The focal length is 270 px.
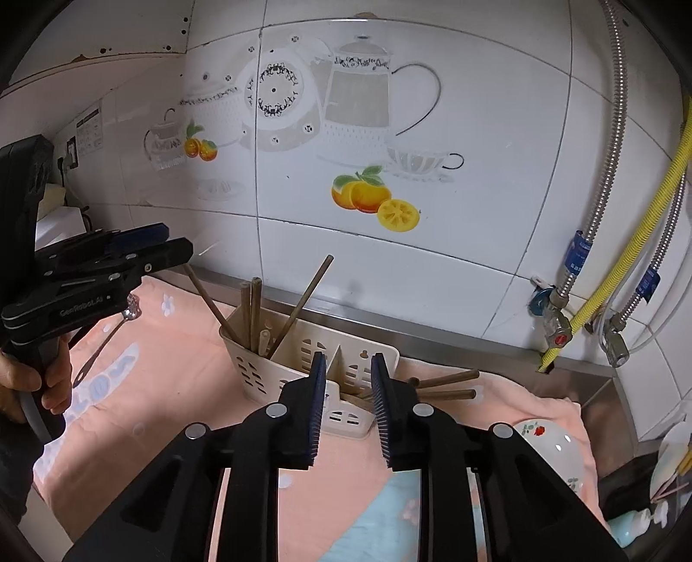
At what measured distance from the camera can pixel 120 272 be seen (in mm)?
108

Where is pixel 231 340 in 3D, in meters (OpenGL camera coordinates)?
(-0.126, -0.051, -0.274)

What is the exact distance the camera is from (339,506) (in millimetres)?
250

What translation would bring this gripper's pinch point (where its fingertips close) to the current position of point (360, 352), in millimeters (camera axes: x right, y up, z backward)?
(16, -30, -170)

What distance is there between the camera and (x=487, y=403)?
35.3 centimetres

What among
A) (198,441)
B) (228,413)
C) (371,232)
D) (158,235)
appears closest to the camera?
(198,441)

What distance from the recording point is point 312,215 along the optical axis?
0.304 m

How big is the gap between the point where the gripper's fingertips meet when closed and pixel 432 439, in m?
0.068

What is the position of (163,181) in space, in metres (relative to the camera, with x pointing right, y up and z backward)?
(-0.291, 0.181, -0.325)

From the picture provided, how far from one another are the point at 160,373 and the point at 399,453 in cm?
45.1

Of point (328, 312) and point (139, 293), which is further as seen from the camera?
point (139, 293)

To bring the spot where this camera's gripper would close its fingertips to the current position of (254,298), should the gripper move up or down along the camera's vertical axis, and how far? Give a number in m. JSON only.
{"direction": "up", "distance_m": 0.033}

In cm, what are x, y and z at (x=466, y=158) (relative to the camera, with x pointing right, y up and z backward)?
(12.0, 13.3, -21.8)

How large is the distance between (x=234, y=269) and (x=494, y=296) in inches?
14.79

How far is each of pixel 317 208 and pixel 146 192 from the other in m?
0.331

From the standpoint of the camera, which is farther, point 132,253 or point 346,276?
point 346,276

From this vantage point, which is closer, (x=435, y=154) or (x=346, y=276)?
(x=435, y=154)

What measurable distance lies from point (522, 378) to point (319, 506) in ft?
1.106

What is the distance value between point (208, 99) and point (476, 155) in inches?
12.64

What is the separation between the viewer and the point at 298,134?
24.8 centimetres

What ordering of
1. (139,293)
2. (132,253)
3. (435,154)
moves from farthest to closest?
(139,293)
(435,154)
(132,253)

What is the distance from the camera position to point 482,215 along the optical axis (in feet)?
0.809

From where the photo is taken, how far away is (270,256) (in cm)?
35.7

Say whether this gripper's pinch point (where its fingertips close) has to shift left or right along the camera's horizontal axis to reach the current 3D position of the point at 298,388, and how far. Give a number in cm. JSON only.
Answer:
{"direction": "left", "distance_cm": 1.9}

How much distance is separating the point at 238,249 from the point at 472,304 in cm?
33.2

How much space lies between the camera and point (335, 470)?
0.948 ft

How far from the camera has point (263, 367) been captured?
268 mm
